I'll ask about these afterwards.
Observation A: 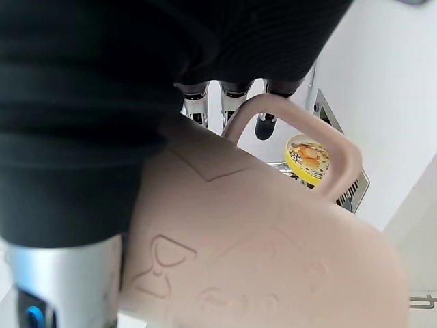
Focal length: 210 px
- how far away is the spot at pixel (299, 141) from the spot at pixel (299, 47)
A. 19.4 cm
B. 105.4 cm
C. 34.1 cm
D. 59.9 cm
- D.
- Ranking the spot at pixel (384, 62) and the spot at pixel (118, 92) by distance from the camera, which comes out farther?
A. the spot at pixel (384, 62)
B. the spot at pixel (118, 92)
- A.
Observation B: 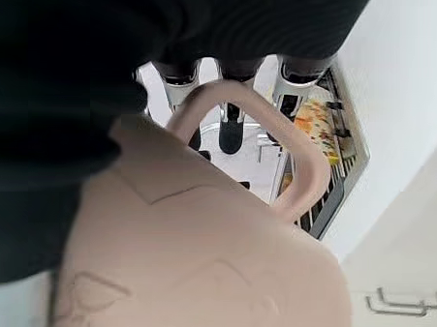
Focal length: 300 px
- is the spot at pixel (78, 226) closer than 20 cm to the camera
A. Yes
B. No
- A.
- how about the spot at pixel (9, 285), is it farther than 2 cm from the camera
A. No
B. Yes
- B.
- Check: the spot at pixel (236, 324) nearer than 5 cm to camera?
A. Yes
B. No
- B.
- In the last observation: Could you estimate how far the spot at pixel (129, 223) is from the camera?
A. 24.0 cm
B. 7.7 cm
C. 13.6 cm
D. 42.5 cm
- B.
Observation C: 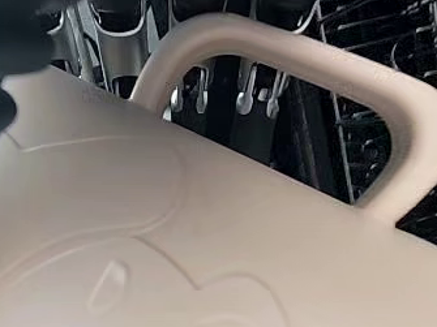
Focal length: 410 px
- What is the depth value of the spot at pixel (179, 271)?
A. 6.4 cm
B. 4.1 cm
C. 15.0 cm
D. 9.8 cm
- A.
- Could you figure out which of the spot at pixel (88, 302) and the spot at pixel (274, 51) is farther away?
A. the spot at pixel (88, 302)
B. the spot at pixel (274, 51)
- B.
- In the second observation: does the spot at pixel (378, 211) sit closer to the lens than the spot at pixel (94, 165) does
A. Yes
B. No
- B.
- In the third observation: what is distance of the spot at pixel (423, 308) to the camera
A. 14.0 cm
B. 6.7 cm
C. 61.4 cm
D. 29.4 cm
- B.
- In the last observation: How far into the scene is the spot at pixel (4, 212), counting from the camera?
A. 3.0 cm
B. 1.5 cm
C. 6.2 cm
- C.
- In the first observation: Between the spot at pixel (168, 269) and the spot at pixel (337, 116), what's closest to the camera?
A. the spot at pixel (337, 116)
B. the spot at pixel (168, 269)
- B.
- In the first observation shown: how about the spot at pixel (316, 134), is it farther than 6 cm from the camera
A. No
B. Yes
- B.
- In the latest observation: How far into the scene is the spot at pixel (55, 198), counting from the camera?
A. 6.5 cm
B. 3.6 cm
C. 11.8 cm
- A.
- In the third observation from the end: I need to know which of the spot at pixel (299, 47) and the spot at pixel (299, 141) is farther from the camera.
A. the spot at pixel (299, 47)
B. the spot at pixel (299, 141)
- B.
